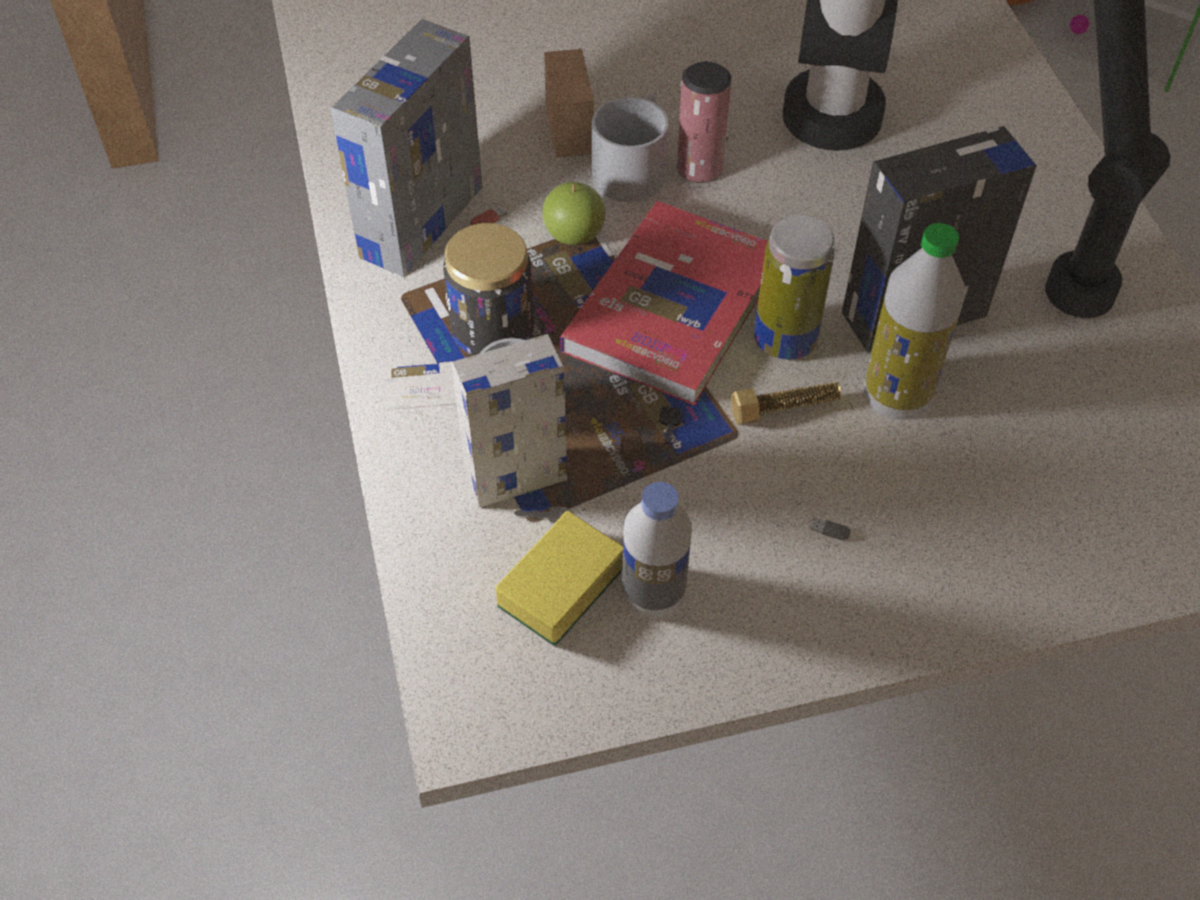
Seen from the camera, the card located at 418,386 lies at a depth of 1.4 m.
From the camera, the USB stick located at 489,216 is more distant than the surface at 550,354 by 0.3 m.
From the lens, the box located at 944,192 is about 1.3 m away.
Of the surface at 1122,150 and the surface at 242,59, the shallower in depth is the surface at 1122,150.
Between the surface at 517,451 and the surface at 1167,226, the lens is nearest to the surface at 517,451.
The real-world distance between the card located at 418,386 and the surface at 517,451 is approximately 0.2 m.
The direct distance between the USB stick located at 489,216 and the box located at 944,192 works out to 0.5 m.
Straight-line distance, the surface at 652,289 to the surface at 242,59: 1.8 m.
